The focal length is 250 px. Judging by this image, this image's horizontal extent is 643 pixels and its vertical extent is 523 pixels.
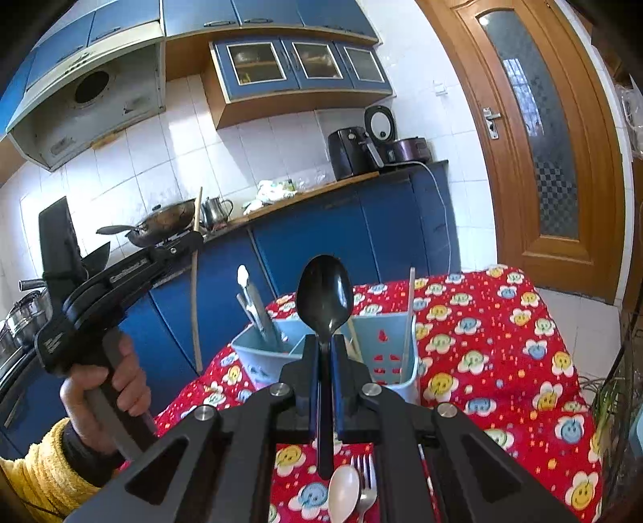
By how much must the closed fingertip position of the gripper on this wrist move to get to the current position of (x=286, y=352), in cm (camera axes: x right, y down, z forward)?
(-4.6, 5.5, 16.8)

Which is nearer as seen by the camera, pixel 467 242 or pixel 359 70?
pixel 359 70

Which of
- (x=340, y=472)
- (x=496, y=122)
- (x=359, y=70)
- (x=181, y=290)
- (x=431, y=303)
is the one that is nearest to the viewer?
(x=340, y=472)

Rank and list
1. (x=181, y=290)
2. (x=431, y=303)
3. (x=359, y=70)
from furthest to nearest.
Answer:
(x=359, y=70)
(x=181, y=290)
(x=431, y=303)

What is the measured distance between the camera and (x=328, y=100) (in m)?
1.168

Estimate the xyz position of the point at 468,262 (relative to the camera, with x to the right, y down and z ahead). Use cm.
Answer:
(99.3, -11.2, 146.4)

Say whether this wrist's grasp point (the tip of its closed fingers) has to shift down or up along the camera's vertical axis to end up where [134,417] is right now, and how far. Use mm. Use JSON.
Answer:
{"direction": "down", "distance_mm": 67}

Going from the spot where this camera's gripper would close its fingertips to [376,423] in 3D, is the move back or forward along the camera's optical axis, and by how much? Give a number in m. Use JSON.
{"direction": "back", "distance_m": 0.064}

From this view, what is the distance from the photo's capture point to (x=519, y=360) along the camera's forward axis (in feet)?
0.681

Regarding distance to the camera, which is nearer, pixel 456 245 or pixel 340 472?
pixel 340 472

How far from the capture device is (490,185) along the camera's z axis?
107.9cm

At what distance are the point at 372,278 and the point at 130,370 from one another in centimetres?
101.7

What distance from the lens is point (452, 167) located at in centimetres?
124.7

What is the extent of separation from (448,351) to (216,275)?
0.677 m

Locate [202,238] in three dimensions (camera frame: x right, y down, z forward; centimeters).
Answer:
(-11.9, -4.0, 22.2)

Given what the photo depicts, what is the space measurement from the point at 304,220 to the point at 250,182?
56.8cm

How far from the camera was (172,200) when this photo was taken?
1.010 m

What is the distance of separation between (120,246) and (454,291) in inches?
52.40

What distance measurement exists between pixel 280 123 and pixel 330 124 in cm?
35.1

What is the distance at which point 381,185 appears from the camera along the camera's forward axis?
102.5 cm

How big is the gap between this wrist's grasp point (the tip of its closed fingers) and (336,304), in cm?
2.4

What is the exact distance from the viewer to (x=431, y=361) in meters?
0.272

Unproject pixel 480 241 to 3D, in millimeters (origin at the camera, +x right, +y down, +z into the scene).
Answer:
(1004, -238, 1325)

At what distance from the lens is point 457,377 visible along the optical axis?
9.25 inches

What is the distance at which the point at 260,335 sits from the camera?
29.2 cm

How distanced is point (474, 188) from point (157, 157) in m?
1.754

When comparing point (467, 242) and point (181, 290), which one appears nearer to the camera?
point (181, 290)
